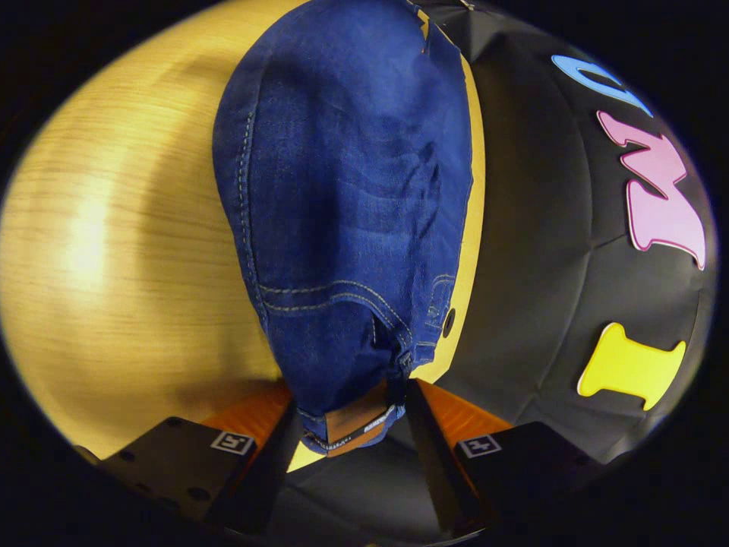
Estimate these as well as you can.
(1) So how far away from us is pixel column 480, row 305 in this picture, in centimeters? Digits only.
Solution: 51.1
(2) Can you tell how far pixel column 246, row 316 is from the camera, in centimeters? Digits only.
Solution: 11.0
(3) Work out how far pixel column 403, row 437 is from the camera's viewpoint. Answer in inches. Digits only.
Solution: 19.1
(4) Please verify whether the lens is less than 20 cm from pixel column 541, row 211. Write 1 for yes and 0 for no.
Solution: 0
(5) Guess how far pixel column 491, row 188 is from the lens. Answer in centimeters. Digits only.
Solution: 50.0
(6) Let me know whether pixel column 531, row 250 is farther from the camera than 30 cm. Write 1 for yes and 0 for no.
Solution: 1
